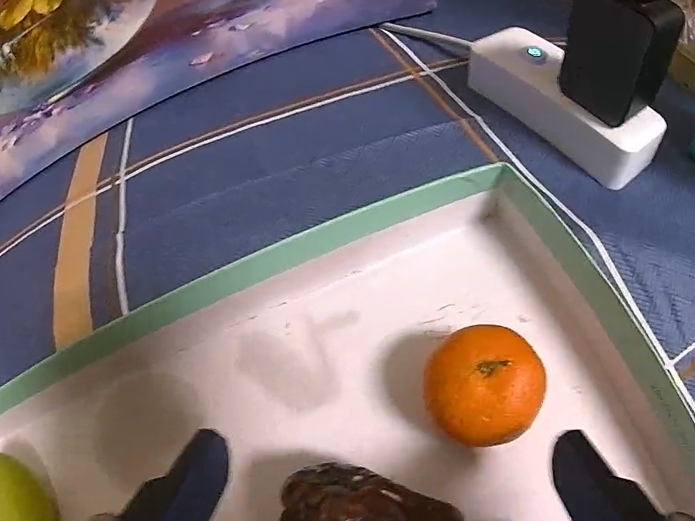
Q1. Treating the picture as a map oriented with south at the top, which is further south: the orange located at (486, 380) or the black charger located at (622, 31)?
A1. The black charger

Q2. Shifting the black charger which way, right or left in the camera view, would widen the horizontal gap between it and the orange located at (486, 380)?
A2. Right

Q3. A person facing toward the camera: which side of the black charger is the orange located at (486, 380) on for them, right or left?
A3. Right

